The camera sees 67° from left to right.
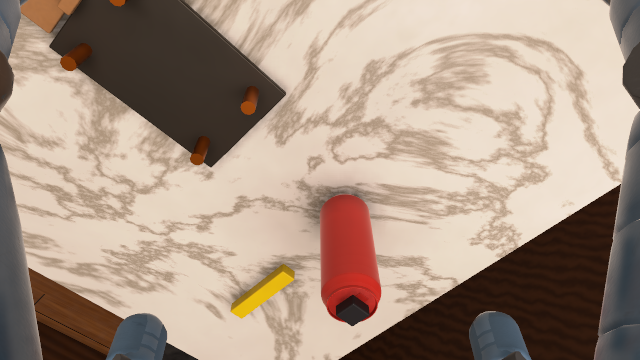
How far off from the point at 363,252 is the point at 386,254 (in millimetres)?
171

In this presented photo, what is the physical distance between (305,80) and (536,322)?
999 mm

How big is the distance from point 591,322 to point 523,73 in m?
0.832

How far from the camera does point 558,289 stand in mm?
1231

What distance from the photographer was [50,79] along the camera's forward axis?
545 millimetres

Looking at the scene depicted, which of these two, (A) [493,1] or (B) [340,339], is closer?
(A) [493,1]

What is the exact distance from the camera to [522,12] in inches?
20.02

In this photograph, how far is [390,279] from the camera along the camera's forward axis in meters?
0.725

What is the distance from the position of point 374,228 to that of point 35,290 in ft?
5.976

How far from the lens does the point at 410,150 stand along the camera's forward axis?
1.971 ft

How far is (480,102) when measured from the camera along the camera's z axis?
1.855ft

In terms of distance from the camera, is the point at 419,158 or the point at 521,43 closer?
the point at 521,43

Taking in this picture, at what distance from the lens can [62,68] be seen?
0.538 meters

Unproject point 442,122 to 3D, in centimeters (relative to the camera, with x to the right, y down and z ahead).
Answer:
(14.8, -6.9, 58.0)

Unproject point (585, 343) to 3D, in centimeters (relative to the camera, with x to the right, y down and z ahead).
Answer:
(60.7, 37.4, 109.9)

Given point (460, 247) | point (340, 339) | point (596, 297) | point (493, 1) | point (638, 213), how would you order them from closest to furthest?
point (638, 213)
point (493, 1)
point (460, 247)
point (340, 339)
point (596, 297)

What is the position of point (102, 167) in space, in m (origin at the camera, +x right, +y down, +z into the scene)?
(-0.276, -0.016, 0.611)

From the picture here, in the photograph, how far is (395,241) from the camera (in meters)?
0.683

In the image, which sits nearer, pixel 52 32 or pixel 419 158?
pixel 52 32

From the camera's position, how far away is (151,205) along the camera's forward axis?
64.4 centimetres

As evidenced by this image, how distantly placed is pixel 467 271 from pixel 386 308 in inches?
5.50

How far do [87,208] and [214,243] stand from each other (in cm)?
17.5

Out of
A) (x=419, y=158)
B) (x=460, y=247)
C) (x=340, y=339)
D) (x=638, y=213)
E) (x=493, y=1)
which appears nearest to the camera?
(x=638, y=213)
